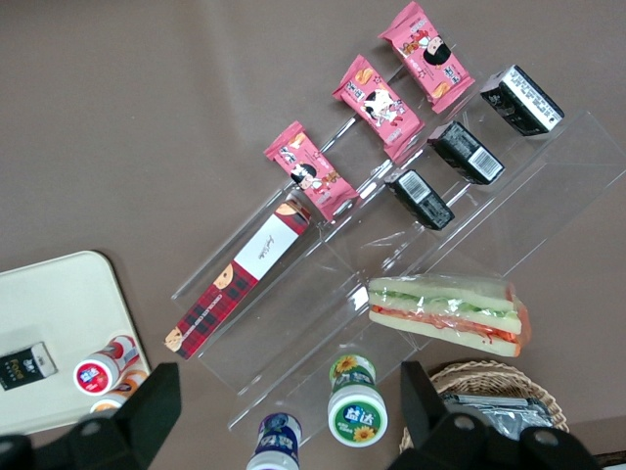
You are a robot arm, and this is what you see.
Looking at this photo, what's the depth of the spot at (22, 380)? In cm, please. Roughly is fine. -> 58
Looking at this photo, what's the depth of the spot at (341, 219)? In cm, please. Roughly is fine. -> 54
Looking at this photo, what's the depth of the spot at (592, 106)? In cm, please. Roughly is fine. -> 50
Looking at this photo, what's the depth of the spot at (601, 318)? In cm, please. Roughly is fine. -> 56
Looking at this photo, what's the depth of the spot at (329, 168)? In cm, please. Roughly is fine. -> 47
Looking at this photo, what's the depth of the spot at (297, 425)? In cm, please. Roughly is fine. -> 43
